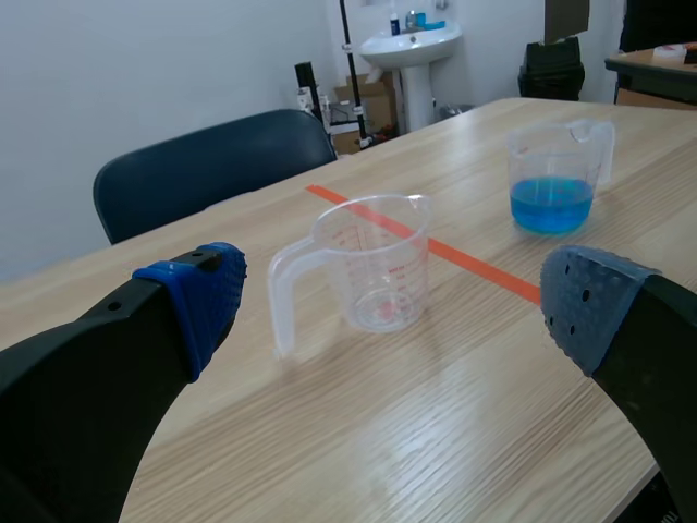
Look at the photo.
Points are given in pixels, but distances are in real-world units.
The segment joining the spot at x=258, y=73 and the spot at x=469, y=128 has a length of 164.8cm.
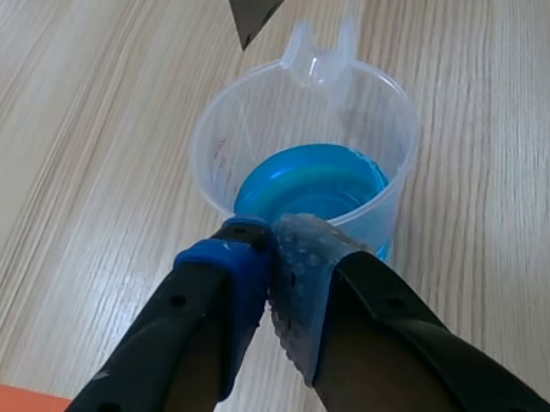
The segment joining the spot at x=109, y=316 and the spot at x=519, y=203 has a length of 22.3cm.
